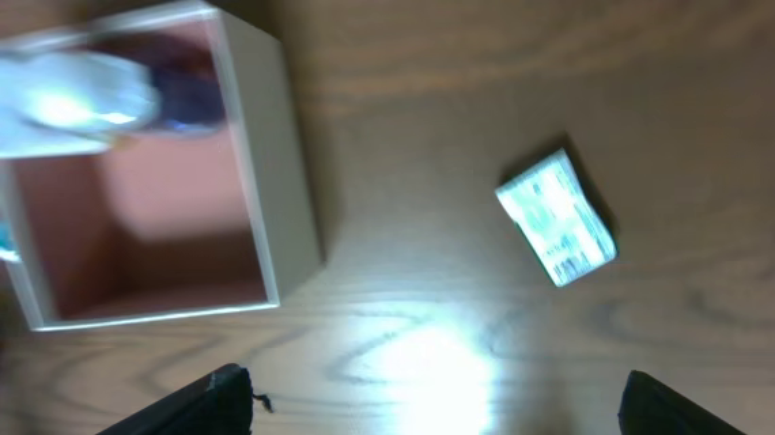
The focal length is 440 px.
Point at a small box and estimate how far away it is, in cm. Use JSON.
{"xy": [558, 219], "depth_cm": 31.9}
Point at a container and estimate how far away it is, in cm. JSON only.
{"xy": [279, 204], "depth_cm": 30.9}
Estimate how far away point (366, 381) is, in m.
0.401
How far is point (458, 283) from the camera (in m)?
0.371
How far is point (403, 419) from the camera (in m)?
0.405
